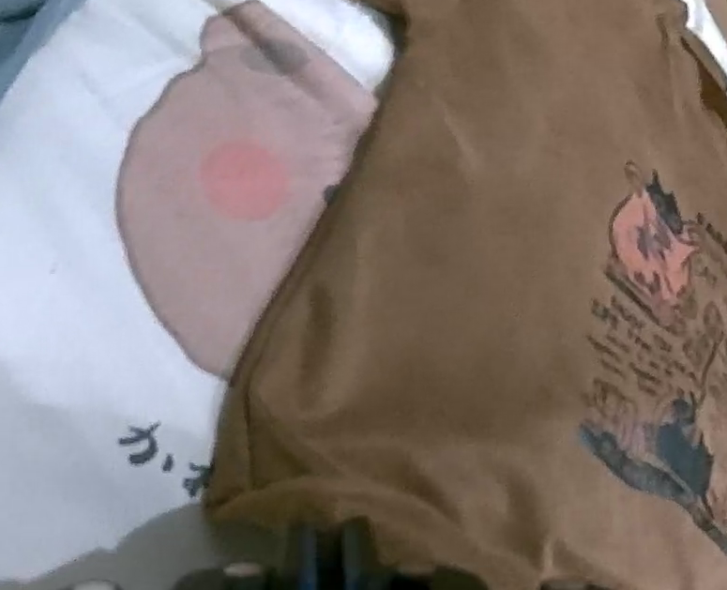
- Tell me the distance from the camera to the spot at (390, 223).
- 30.9 centimetres
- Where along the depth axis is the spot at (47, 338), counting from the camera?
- 22.1 centimetres
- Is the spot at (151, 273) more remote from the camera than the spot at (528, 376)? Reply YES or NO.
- NO
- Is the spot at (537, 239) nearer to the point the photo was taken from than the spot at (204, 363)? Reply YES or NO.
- NO
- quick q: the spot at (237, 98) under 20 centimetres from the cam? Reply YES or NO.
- NO
